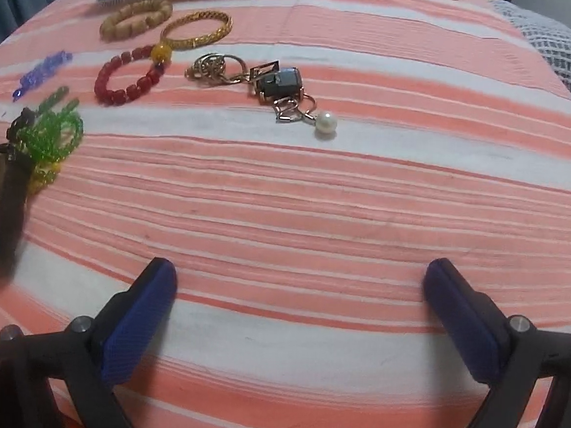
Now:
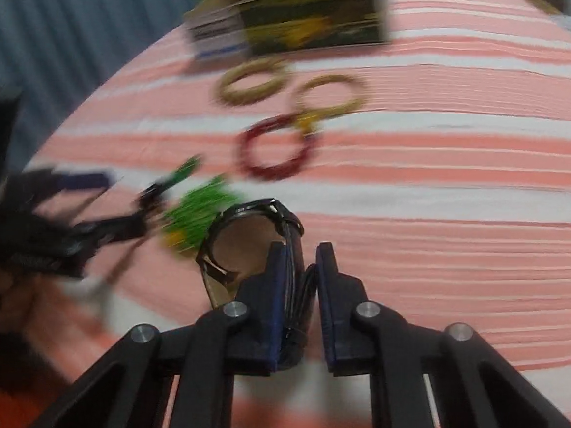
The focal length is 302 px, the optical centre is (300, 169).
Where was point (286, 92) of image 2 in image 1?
[161, 27]
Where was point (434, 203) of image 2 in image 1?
[256, 127]
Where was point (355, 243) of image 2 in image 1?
[157, 161]
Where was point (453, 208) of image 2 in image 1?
[276, 132]
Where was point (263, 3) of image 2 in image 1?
out of view
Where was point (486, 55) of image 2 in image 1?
[378, 4]
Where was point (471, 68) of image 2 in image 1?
[355, 12]
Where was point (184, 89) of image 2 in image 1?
[78, 29]
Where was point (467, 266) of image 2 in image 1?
[274, 193]
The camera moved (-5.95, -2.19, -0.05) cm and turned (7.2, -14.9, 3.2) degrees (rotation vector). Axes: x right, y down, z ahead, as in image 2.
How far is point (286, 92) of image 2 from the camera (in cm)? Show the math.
Same point in image 1: (161, 27)
Lens distortion: too large to triangulate
Depth ≈ 29.1 cm
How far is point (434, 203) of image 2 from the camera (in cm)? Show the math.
Same point in image 1: (256, 127)
Lens distortion: too large to triangulate
Depth ≈ 16.1 cm
